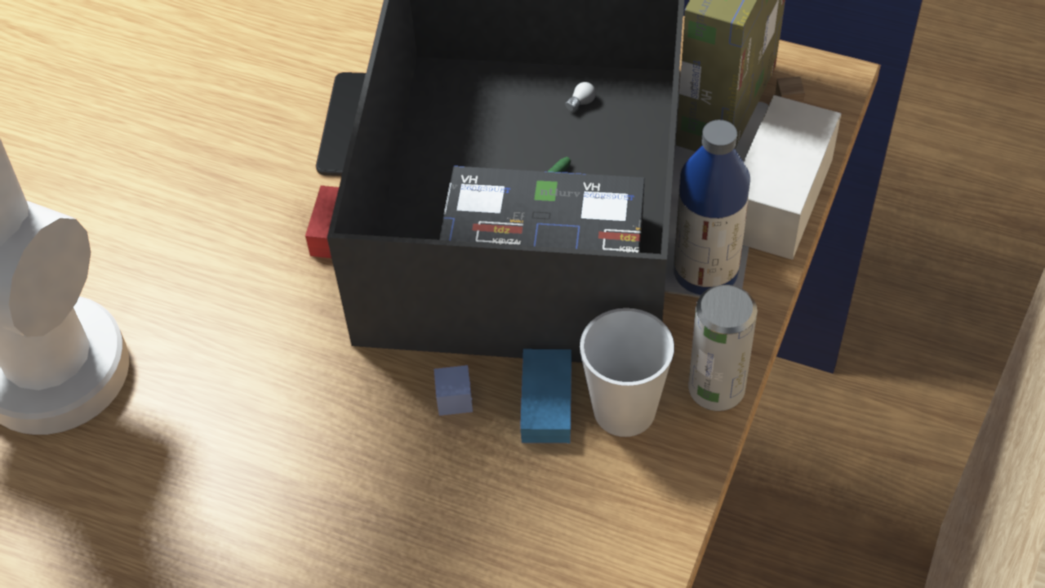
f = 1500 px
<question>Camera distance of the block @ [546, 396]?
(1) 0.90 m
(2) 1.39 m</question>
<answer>(2) 1.39 m</answer>
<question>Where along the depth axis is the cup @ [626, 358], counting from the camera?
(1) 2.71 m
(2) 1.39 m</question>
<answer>(2) 1.39 m</answer>
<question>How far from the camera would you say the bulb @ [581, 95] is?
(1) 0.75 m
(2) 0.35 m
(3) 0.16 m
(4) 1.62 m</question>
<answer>(4) 1.62 m</answer>
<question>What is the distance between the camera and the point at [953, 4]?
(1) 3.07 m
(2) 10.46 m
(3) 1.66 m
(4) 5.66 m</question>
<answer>(1) 3.07 m</answer>
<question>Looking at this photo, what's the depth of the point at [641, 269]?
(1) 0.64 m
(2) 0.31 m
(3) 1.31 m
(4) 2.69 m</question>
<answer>(3) 1.31 m</answer>
